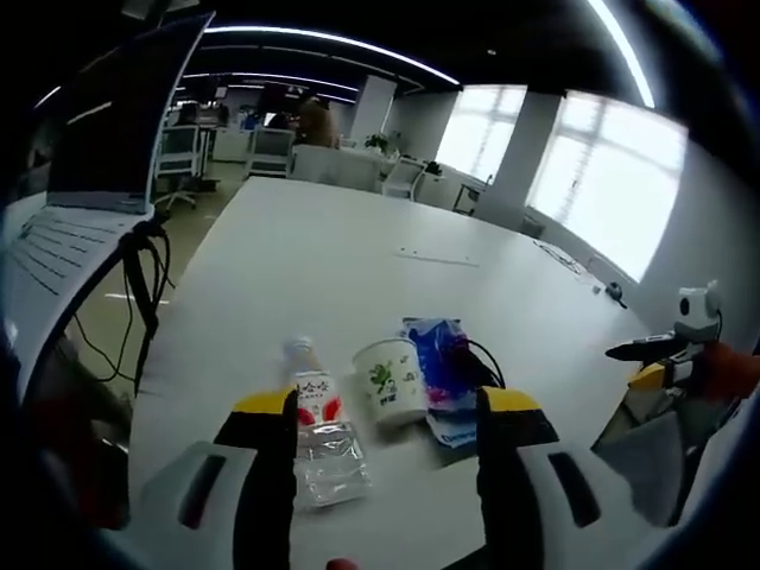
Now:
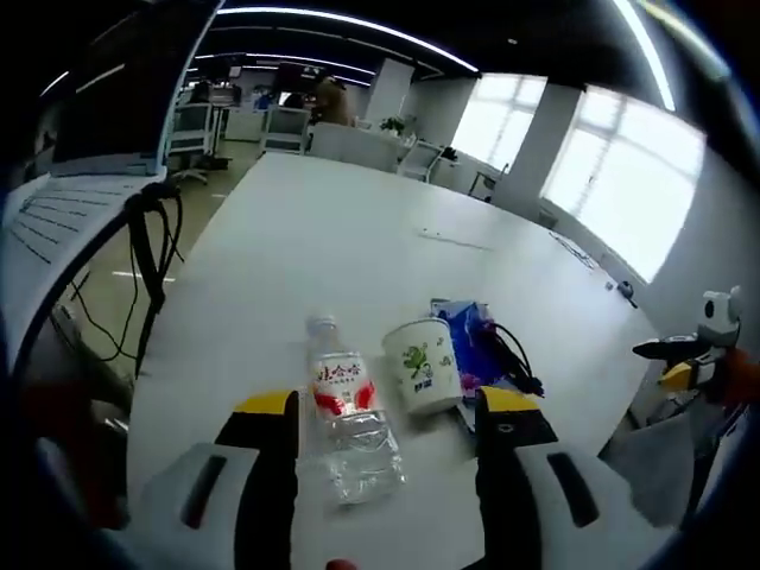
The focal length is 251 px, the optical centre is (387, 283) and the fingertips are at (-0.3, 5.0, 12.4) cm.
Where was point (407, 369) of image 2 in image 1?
[374, 385]
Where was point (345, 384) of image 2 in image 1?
[314, 399]
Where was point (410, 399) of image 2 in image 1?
[377, 412]
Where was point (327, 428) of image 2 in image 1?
[299, 437]
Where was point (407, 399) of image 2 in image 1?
[375, 412]
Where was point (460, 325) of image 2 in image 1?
[430, 342]
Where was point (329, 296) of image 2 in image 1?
[309, 317]
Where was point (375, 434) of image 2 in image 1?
[341, 443]
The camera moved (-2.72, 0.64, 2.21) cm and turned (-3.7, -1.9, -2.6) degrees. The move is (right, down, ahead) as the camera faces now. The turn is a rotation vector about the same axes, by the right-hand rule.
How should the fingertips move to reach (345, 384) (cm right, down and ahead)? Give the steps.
Match in image 1: (314, 399)
Lens distortion: too large to triangulate
Estimated depth ≈ 17.2 cm
Right of the camera ≈ -3.1 cm
Down from the camera ≈ 7.5 cm
From the fingertips = (right, down, depth) - fingertips = (-3.1, 7.5, 17.2) - (-0.3, 5.0, 12.4) = (-2.8, 2.5, 4.8) cm
Between the fingers? no
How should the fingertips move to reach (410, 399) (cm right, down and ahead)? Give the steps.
Match in image 1: (377, 412)
Lens distortion: too large to triangulate
Estimated depth ≈ 20.1 cm
Right of the camera ≈ 2.0 cm
Down from the camera ≈ 10.1 cm
From the fingertips = (right, down, depth) - fingertips = (2.0, 10.1, 20.1) - (-0.3, 5.0, 12.4) = (2.3, 5.1, 7.7) cm
Between the fingers? no
